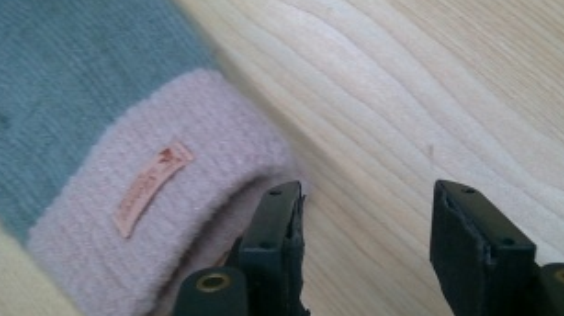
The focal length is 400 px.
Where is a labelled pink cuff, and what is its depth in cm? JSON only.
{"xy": [118, 272], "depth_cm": 11.3}
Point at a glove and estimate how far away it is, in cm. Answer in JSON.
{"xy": [116, 153], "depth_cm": 12.5}
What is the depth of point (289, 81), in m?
0.167
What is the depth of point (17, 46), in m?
0.161
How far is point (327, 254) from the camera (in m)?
0.152
